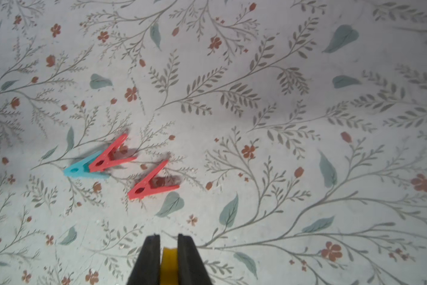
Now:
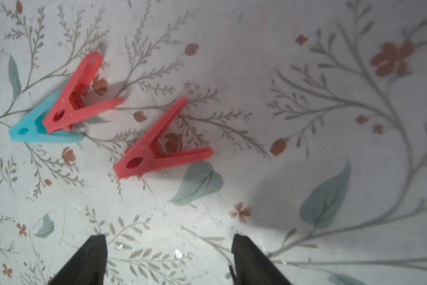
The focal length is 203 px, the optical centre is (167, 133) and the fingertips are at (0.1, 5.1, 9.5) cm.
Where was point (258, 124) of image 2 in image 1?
[200, 174]
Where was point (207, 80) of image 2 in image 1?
[178, 152]
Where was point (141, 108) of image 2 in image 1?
[145, 162]
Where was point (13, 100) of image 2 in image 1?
[66, 151]
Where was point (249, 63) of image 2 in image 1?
[196, 146]
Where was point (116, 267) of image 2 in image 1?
[117, 262]
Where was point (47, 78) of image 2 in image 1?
[92, 142]
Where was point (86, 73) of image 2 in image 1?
[118, 142]
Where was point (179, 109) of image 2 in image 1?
[164, 164]
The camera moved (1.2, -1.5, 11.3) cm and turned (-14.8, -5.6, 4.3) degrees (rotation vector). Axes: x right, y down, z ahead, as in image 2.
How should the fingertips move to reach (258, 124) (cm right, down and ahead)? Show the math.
In image 1: (200, 174)
Lens distortion: small
With the camera's turn undone = (200, 174) rotated by (14.8, 5.6, -4.3) degrees = (221, 118)
Shift in x = 221 − 258 = -37 px
Pixels from centre = 221 − 167 = 54 px
Depth = (focal length × move right − pixels from centre × move ahead) / shift = (203 × 1.2 − 54 × 11.3) / (-37) = (243.6 − 610.2) / (-37) = -366.6 / (-37) = 9.9 cm
Right of the camera = (x − centre x) × depth / focal length = (258 − 167) × 9.9 / 203 = 4.4 cm
Down from the camera = (y − centre y) × depth / focal length = (124 − 133) × 9.9 / 203 = -0.4 cm
Offset = (right, down, depth) − fingertips = (4.4, -0.4, 9.9) − (0.1, 5.1, 9.5) = (4.3, -5.5, 0.4) cm
Between the fingers? no
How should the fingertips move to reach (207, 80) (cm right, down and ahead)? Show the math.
In image 1: (178, 152)
Lens distortion: small, but non-square pixels can throw off triangulation
Depth by eye ≈ 10.2 cm
Right of the camera ≈ 2.0 cm
Down from the camera ≈ -2.5 cm
Offset = (right, down, depth) − fingertips = (2.0, -2.5, 10.2) − (0.1, 5.1, 9.5) = (1.9, -7.6, 0.7) cm
Between the fingers? no
